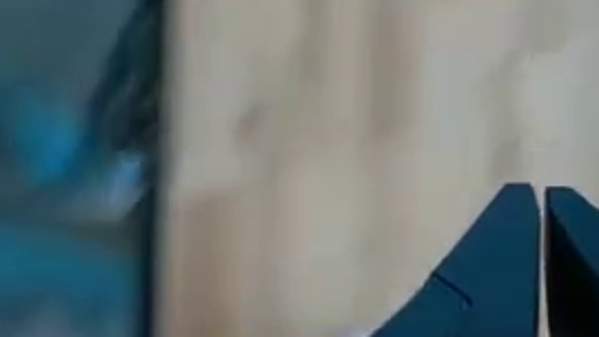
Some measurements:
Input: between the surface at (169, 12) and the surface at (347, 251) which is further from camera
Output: the surface at (169, 12)
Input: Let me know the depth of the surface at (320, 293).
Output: 0.478 m
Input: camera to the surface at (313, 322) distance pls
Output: 0.479 m
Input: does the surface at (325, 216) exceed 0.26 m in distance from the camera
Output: yes
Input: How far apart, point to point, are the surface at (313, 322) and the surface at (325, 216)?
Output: 0.067 m
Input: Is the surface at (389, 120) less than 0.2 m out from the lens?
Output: no
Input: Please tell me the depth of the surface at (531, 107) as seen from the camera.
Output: 0.430 m
